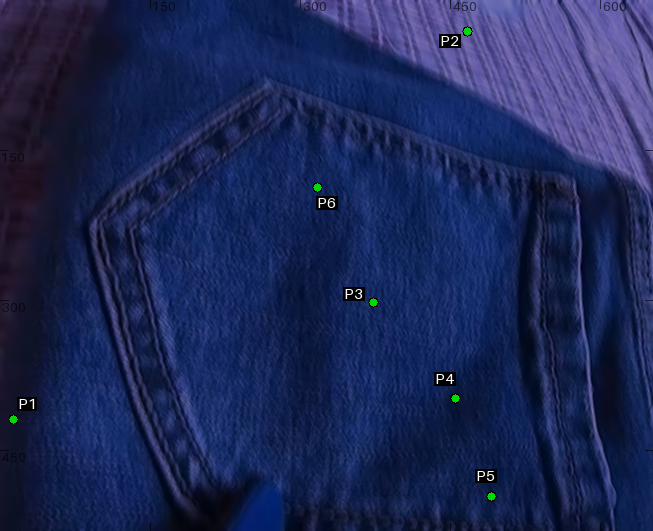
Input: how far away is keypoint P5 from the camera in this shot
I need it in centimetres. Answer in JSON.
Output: {"answer_cm": 13}
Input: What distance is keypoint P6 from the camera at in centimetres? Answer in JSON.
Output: {"answer_cm": 14}
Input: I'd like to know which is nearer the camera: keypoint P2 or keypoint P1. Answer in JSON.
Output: {"answer": "keypoint P1"}
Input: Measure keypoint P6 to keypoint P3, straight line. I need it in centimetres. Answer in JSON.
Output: {"answer_cm": 3}
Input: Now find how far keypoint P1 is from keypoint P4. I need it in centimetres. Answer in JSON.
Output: {"answer_cm": 9}
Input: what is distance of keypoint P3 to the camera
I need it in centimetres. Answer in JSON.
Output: {"answer_cm": 13}
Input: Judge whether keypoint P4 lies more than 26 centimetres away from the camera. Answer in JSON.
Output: {"answer": false}
